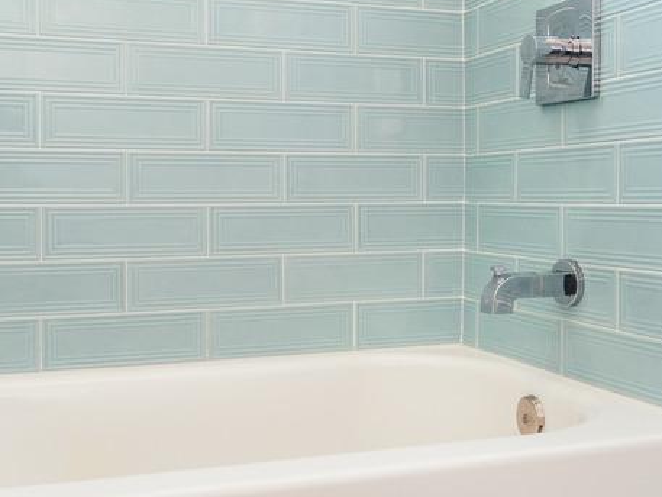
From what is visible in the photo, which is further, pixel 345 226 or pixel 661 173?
pixel 345 226

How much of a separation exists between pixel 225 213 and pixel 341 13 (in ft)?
1.76

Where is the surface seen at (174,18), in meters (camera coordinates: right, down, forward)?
(-0.34, -0.50, 2.03)

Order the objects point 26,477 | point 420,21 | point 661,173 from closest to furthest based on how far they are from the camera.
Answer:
point 661,173 < point 26,477 < point 420,21

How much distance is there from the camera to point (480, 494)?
4.18 ft

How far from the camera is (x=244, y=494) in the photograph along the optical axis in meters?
1.17

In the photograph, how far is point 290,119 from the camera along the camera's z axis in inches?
83.7

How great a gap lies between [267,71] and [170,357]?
2.19 ft

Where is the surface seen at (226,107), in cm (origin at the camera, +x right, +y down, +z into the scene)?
(-23, -31, 208)

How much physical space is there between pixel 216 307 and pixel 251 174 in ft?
1.00

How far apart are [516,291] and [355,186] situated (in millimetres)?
550

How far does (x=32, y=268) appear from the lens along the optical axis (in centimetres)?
197

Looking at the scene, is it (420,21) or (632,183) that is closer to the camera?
(632,183)

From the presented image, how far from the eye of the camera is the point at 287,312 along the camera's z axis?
215 cm

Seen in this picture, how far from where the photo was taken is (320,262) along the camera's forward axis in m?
2.17

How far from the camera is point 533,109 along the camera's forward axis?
198 cm

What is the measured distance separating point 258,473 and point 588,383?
2.77ft

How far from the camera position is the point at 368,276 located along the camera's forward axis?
2.21 m

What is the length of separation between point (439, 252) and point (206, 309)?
584 mm

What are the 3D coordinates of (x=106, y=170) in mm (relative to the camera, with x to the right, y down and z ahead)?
(-476, -166, 1998)

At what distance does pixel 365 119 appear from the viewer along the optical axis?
7.18 ft

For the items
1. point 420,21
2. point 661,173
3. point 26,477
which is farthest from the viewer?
point 420,21
